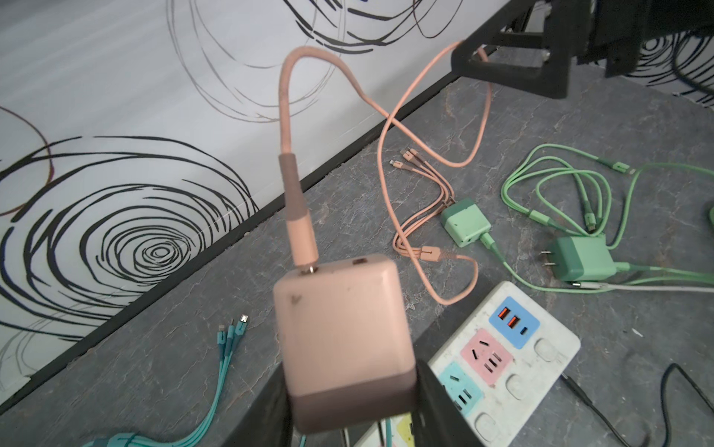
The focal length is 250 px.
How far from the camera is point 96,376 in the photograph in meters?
0.31

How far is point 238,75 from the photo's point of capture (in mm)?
292

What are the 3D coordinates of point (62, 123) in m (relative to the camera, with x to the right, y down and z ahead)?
(-0.271, -0.089, 0.231)

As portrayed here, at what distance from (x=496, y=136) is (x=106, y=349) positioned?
61.3 cm

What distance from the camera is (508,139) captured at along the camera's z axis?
0.38 metres

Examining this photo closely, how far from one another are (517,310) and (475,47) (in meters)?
0.22

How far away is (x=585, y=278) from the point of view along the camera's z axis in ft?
0.86

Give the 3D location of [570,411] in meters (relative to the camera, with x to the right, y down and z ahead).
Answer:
(0.198, 0.159, 0.228)

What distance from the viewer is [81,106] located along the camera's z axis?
231mm

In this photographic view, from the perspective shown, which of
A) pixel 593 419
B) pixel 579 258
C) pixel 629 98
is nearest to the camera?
pixel 593 419

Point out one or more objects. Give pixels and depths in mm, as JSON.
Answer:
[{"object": "pink plug", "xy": [340, 332], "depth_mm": 76}]

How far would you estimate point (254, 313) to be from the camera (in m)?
0.32

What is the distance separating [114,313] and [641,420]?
625 millimetres

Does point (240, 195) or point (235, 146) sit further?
point (240, 195)

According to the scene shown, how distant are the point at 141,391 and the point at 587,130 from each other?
67.4 cm

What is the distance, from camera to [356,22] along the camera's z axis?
33.5 cm

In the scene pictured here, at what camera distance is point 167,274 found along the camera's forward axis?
0.39 meters

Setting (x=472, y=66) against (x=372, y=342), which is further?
(x=472, y=66)
